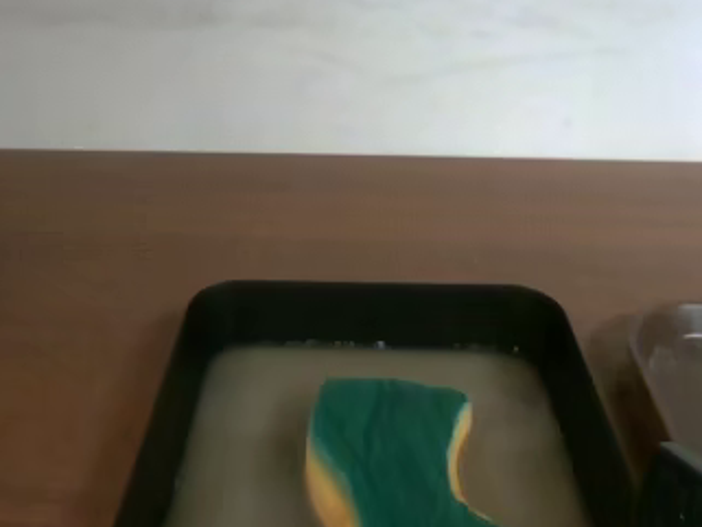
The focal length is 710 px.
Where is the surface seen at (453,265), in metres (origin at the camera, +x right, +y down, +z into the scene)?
(0.066, 0.001, 0.472)

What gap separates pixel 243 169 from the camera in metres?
0.601

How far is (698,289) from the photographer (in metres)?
0.451

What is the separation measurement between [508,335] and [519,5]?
0.986 ft

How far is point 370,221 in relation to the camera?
52.2 centimetres

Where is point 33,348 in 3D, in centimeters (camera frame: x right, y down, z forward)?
(-18.0, 4.9, 39.1)

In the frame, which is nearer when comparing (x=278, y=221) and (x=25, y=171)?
(x=278, y=221)

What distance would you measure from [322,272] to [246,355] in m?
0.098

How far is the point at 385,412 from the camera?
1.008 ft

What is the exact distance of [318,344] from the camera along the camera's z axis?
0.389 meters

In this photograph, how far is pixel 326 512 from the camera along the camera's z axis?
0.935 feet

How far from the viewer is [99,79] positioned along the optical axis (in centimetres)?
60.3

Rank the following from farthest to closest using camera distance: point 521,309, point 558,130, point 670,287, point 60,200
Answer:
point 558,130, point 60,200, point 670,287, point 521,309

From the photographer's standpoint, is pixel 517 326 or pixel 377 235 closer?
pixel 517 326

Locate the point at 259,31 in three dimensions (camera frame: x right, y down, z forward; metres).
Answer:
(-0.076, -0.191, 0.576)

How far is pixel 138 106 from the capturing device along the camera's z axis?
61.3cm

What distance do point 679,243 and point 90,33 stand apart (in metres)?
0.486

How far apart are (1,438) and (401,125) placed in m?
0.406

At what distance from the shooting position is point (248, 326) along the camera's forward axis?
0.383 m

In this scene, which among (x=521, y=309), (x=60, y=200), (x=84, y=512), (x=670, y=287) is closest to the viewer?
(x=84, y=512)

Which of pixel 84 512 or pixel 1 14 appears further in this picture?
pixel 1 14

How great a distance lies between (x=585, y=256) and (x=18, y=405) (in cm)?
35.7

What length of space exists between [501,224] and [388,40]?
180 mm
